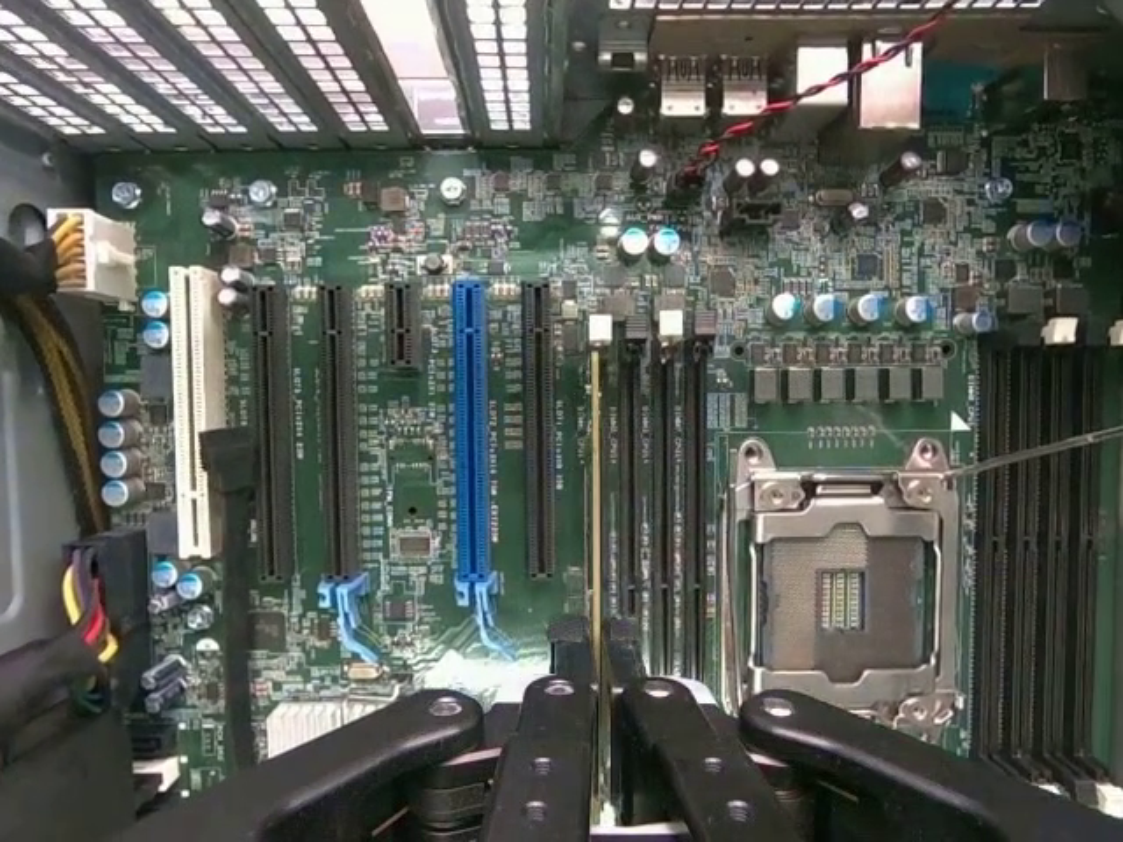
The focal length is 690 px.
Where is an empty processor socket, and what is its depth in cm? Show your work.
Position in the image: (846, 588)
Edges: (730, 588), (958, 588)
Span in the image = 958 − 730 = 228 px
Real span ≈ 7.3 cm
Depth = focal length × real span ÷ span in the image = 690 × 7.3 ÷ 228 = 22.1 cm
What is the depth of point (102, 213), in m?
0.211
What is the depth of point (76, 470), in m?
0.207
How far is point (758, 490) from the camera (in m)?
0.214
